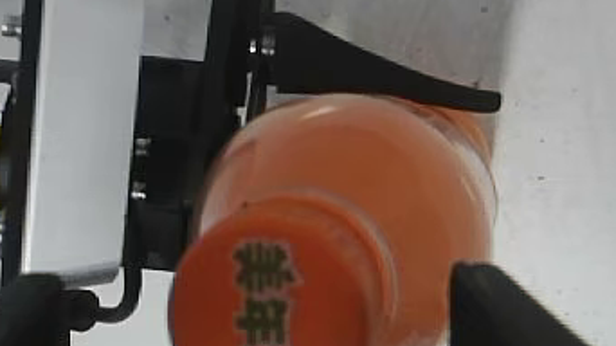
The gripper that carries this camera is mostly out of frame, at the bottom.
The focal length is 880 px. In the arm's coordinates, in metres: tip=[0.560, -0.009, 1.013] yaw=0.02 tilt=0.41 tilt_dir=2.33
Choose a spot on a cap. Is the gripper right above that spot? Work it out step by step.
Cap: at (265, 310)
Going straight down, the gripper lands at: (256, 338)
Offset right in the image ≈ 0.001 m
Offset up in the image ≈ 0.004 m
Image right, in the arm's axes = (cos(yaw), sin(yaw)) = (cos(0.02), sin(0.02)) = (1.000, 0.020)
Image up, in the arm's axes = (-sin(yaw), cos(yaw)) = (-0.020, 1.000)
Move = offset right × image right + offset up × image up = 0.001 × (1.000, 0.020) + 0.004 × (-0.020, 1.000) = (0.001, 0.004) m
Goal = tip + move = (0.560, -0.009) + (0.001, 0.004) = (0.561, -0.005) m
Distance to move = √(0.001² + 0.004²) = 0.004 m
Lined up (within 0.02 m)? 0.004 < 0.02, so yes
